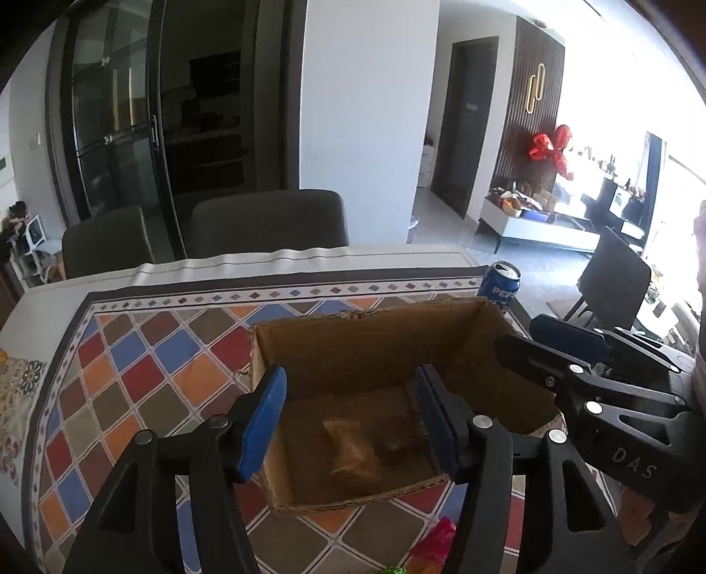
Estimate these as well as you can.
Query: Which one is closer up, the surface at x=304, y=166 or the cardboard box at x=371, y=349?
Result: The cardboard box at x=371, y=349
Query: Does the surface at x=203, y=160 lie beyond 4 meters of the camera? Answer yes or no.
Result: No
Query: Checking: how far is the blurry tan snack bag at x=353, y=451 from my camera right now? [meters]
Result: About 0.25 meters
